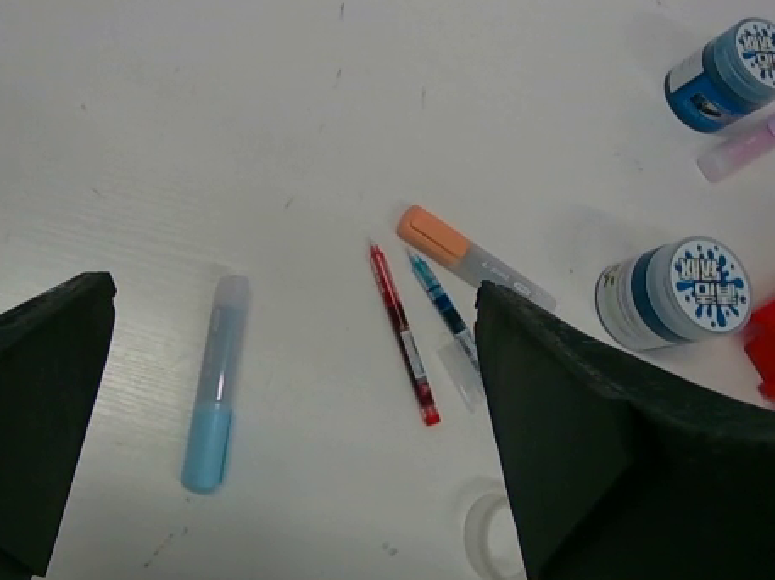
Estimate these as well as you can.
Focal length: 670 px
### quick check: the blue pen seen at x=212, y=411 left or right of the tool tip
left

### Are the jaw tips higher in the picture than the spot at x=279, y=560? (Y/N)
Y

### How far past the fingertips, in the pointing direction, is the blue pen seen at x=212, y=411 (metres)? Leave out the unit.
0.065

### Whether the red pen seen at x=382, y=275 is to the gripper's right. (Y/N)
Y

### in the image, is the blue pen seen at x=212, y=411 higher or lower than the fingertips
lower

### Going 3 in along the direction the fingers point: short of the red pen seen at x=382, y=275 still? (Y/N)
Y

